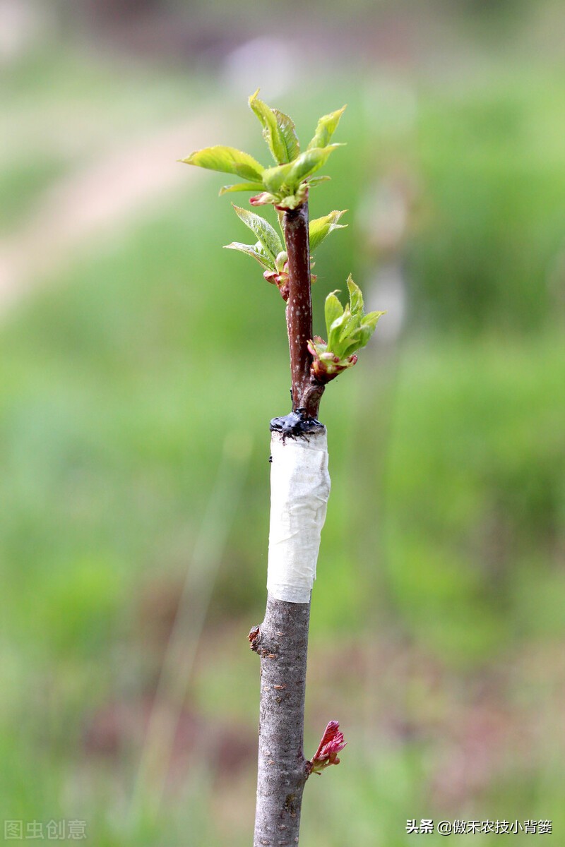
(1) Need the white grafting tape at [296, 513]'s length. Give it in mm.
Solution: 61 mm
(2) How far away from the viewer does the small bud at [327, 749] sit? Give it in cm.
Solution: 49.7 cm
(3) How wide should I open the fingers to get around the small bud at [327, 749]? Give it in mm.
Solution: 10 mm
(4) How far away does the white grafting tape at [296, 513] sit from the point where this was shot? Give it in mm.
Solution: 464 mm
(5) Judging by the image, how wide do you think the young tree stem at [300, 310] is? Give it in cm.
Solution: 0.9 cm
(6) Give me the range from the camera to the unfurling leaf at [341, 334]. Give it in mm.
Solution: 458 mm
